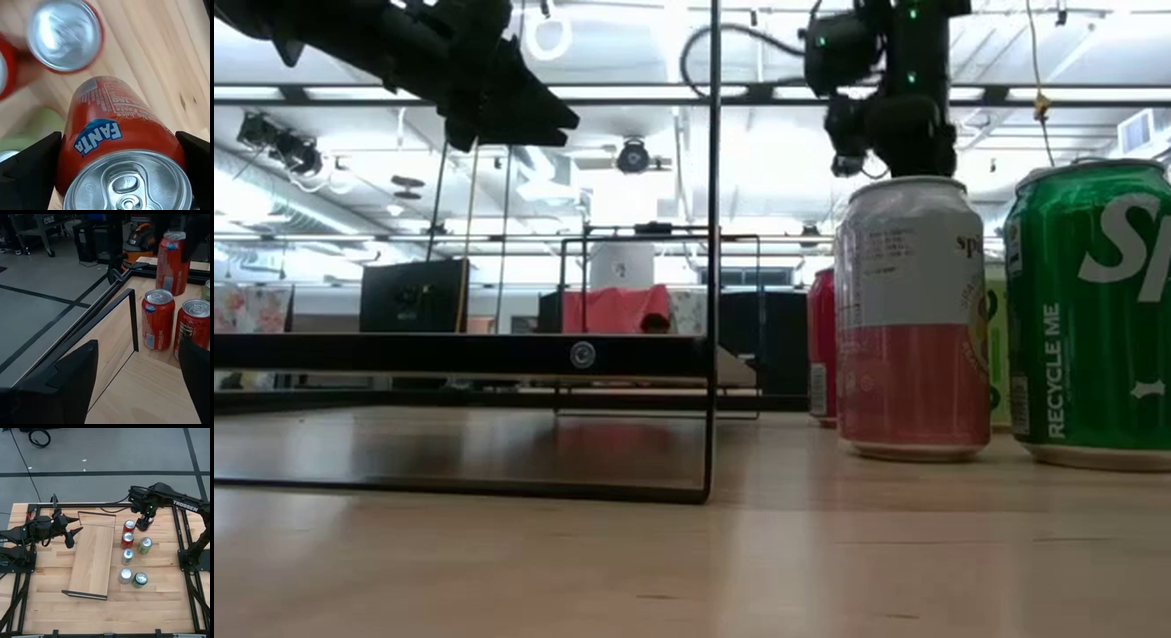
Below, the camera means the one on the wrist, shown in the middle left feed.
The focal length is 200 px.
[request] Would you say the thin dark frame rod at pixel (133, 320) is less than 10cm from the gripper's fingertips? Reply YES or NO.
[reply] NO
